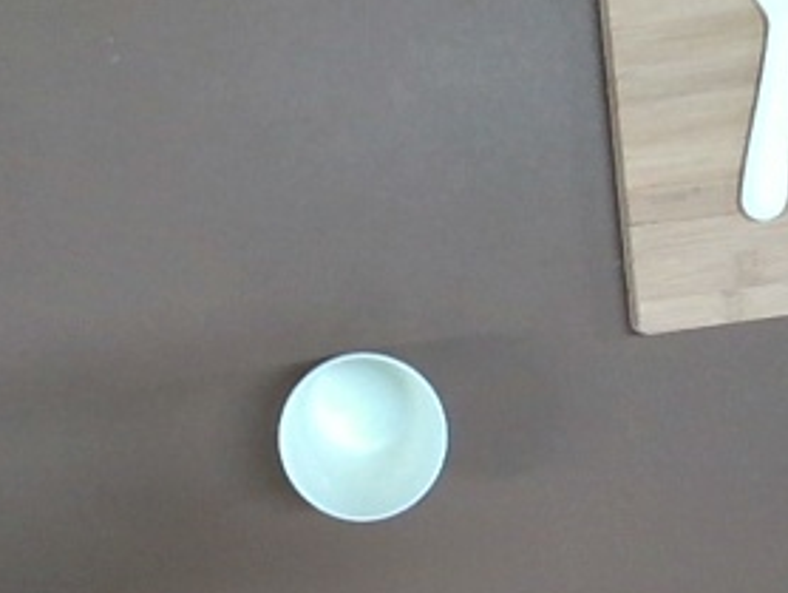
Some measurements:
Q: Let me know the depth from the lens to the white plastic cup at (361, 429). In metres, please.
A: About 0.569 m
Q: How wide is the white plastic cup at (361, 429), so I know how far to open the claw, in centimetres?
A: About 7.9 cm
